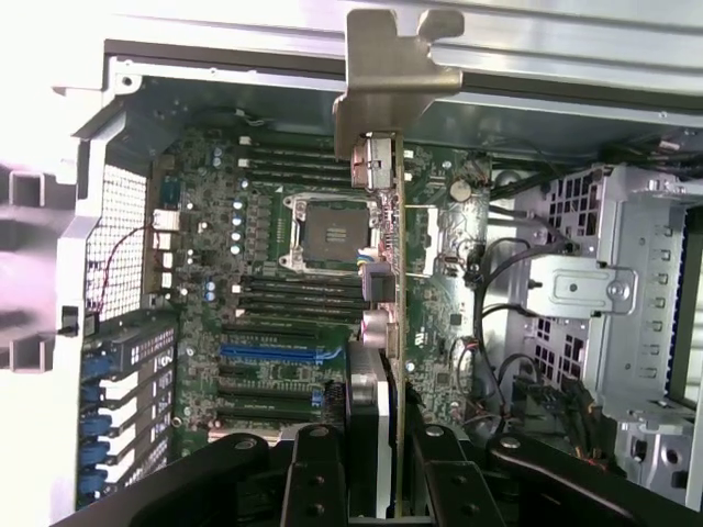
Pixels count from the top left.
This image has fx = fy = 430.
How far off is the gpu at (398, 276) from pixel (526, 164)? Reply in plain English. Taking depth into account, pixel (526, 164) and the gpu at (398, 276) are 33.8 cm apart.
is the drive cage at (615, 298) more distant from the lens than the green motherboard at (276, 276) Nope.
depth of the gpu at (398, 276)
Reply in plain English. From the viewpoint of this photo, the gpu at (398, 276) is 13.2 cm away.
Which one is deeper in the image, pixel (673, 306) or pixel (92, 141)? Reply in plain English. Between pixel (673, 306) and pixel (92, 141), the one that lies farther from the camera is pixel (673, 306).
